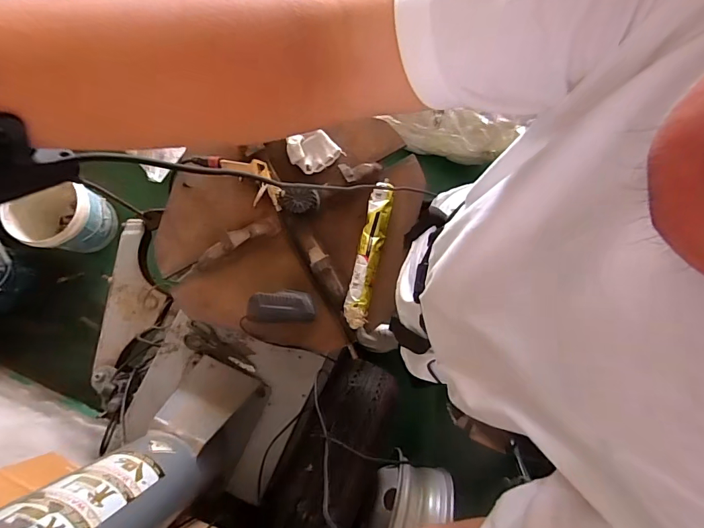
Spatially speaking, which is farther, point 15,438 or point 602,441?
point 15,438

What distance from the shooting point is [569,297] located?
0.284 m

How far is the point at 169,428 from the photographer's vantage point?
0.822 meters

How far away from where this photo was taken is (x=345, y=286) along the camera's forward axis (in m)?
0.899

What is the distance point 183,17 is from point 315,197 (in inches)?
27.48

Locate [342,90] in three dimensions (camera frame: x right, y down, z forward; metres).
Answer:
(-0.005, -0.100, 0.235)

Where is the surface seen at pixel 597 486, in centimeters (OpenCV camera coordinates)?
(15.7, 14.2, 26.1)

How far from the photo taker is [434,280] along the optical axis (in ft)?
1.576

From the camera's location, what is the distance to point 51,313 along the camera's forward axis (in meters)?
1.597

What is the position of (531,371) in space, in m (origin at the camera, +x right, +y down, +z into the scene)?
(0.145, 0.086, 0.329)

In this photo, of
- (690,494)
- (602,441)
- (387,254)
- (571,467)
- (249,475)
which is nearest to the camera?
(690,494)

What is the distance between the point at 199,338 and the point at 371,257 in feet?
1.667

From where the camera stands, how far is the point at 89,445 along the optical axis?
1289mm

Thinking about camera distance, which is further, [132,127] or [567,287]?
[567,287]

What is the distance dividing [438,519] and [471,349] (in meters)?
0.968

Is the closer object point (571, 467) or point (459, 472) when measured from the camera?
point (571, 467)

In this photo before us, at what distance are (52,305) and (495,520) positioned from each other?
1.790 metres

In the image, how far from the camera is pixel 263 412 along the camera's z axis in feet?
3.402

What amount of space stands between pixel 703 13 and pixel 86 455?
1.577m

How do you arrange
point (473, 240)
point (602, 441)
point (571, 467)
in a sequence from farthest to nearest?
point (473, 240)
point (571, 467)
point (602, 441)

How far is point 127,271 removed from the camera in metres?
1.296

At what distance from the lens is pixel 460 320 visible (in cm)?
44.0

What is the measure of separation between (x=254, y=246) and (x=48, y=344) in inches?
58.76
